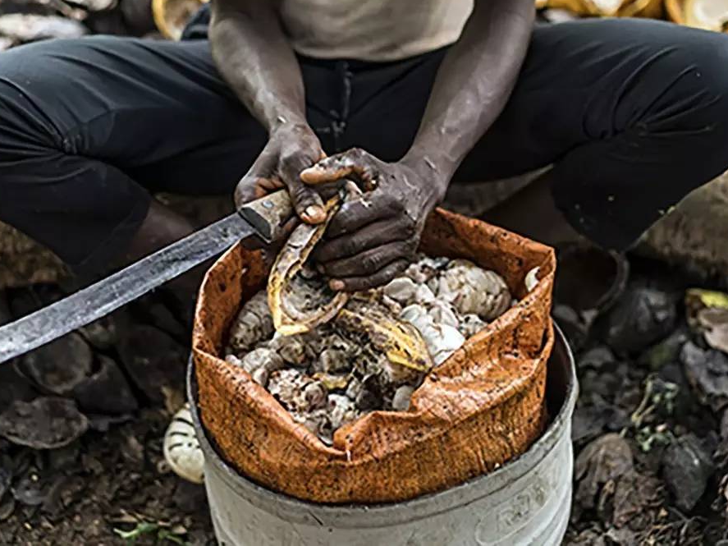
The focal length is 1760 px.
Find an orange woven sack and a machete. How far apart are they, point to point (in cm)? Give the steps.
Orange woven sack: pixel (388, 443), depth ≈ 159.4 cm
Machete: pixel (47, 321), depth ≈ 153.1 cm
Offset across the image ≈ 32.1 cm
Depth offset = 159.4 − 153.1 = 6.3 cm
Distance = √(offset across the image² + depth offset²) = √(32.1² + 6.3²) = 32.7 cm
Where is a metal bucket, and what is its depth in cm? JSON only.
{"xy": [418, 520], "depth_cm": 162.7}
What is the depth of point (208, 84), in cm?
203.0
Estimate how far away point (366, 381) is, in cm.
170.1
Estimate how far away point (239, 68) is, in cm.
195.9
